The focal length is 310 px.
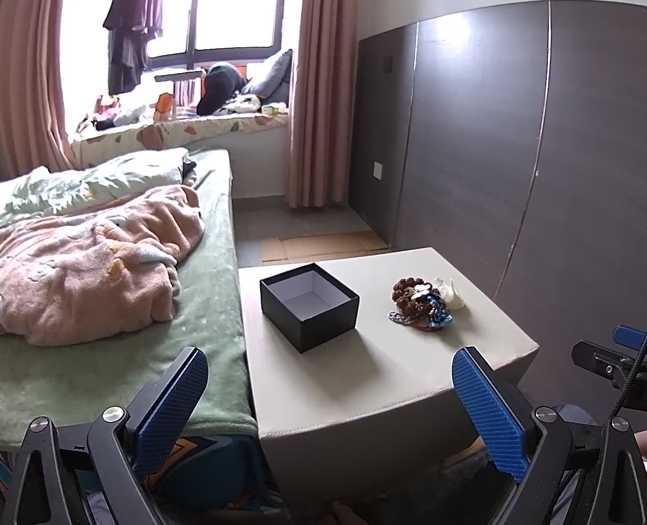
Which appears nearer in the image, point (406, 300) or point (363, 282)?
point (406, 300)

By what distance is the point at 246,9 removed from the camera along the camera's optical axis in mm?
1976

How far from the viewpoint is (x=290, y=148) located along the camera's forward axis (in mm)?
1746

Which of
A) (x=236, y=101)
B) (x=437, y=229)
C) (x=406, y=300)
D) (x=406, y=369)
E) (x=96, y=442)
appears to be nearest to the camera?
(x=96, y=442)

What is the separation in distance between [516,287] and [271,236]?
1.270 metres

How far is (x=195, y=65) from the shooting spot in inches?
84.03

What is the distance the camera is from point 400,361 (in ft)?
1.293

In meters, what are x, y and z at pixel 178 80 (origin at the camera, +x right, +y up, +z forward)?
(-0.919, 1.142, 1.527)

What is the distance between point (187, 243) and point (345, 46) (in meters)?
1.596

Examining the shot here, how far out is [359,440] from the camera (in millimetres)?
343

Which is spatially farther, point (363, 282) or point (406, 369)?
point (363, 282)

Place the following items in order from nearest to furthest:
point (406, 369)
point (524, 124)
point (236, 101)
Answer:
point (406, 369), point (524, 124), point (236, 101)

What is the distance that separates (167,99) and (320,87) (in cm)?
97.3

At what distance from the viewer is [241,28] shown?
6.782 feet

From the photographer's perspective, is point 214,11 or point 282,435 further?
point 214,11

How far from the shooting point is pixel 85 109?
1.636 metres

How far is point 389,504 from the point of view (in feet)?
1.718

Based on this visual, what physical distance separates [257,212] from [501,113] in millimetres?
1580

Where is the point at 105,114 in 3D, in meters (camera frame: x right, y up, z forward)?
(-1.799, 1.214, 1.825)

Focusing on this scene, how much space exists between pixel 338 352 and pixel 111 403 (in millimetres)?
319

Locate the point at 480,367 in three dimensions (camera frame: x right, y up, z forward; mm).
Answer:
(55, -37, 93)

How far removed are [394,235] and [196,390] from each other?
1.529 m

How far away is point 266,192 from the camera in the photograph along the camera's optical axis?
1997 millimetres
